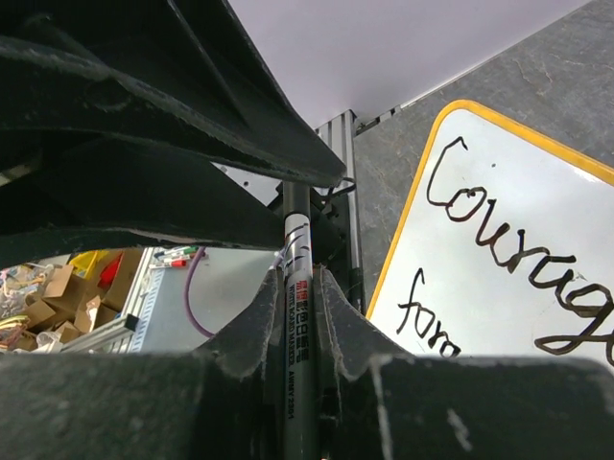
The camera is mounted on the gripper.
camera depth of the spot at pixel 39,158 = 12.4 cm
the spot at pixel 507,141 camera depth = 23.3 cm
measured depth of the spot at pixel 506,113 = 53.1 cm
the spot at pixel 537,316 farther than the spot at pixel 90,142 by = 8.0 cm
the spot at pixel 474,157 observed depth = 25.6 cm
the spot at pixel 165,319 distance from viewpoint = 76.7 cm
